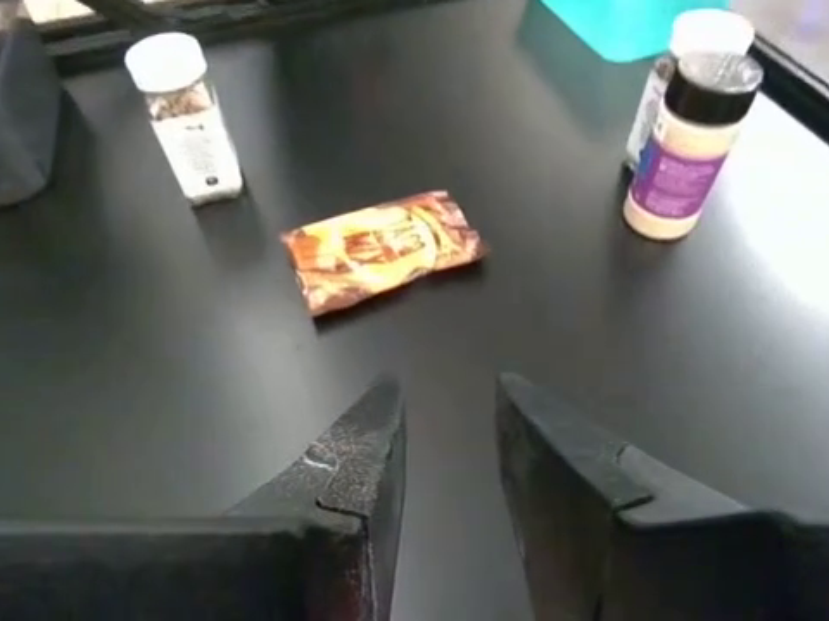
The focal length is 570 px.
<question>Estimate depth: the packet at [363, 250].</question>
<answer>36.4cm</answer>
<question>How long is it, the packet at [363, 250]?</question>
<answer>11.9cm</answer>
